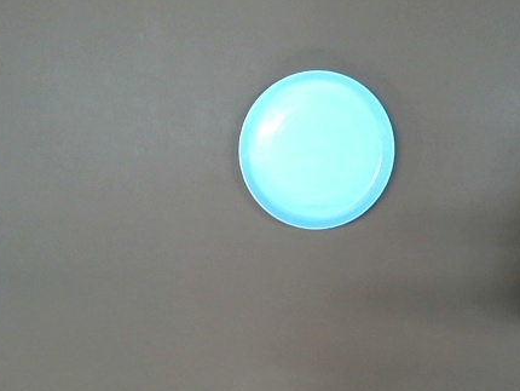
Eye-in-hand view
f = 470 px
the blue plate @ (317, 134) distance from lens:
0.565 metres
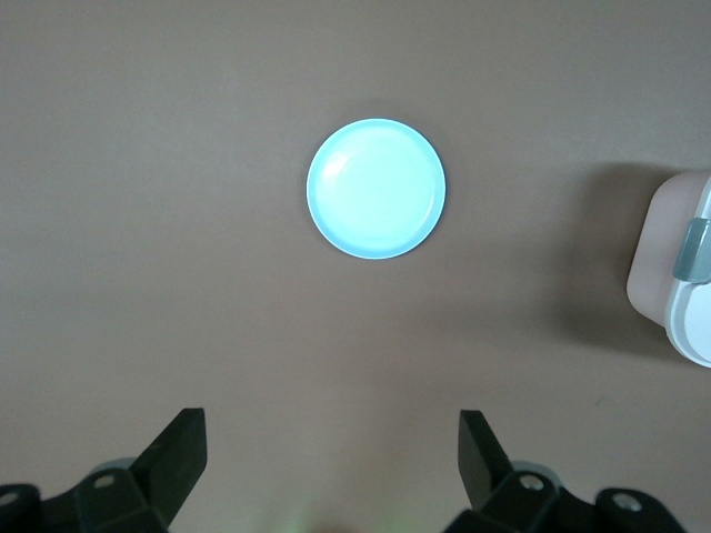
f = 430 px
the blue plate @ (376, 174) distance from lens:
0.584 metres
